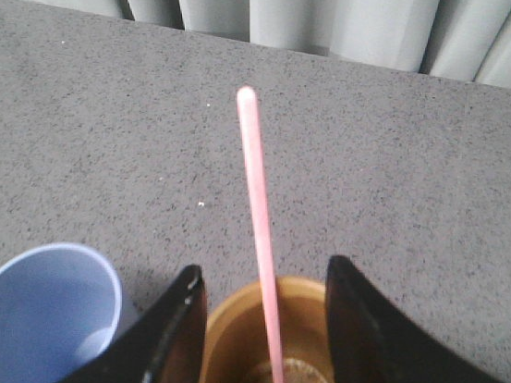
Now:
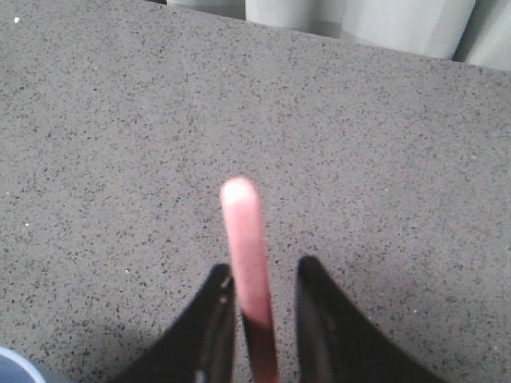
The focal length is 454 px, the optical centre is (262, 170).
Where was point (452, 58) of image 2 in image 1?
[418, 71]
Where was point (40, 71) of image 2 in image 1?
[83, 81]
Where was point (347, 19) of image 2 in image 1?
[333, 42]
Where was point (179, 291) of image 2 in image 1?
[196, 245]
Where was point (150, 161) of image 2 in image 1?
[172, 149]
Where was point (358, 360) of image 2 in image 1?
on the gripper
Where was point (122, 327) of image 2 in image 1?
[151, 270]
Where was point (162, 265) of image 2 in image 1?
[182, 225]
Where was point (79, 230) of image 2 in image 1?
[117, 200]
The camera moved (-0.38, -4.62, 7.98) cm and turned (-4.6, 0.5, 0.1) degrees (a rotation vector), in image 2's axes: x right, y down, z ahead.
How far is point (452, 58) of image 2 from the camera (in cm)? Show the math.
Same point in image 1: (418, 71)
Lens distortion: small
With the camera's turn undone = (418, 71) rotated by (4.6, -0.5, -0.1) degrees = (417, 32)
Disparity in x = 417 − 452 = -35 px
Pixels from centre = 417 − 262 = 155 px
Depth = (focal length × move right − pixels from centre × move ahead) / disparity = (454 × (-0.38) − 155 × 7.98) / (-35) = (-172.52 − 1236.9) / (-35) = -1409.42 / (-35) = 40.3 cm
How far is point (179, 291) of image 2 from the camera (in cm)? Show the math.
Same point in image 1: (196, 245)
Lens distortion: small
With the camera's turn undone = (196, 245) rotated by (4.6, -0.5, -0.1) degrees = (193, 208)
Disparity in y = 208 − 291 = -83 px
Pixels from centre = 208 − 170 = 38 px
Depth = (focal length × move down − pixels from centre × move ahead) / disparity = (454 × (-4.62) − 38 × 7.98) / (-83) = (-2097.48 − 303.24) / (-83) = -2400.72 / (-83) = 28.9 cm
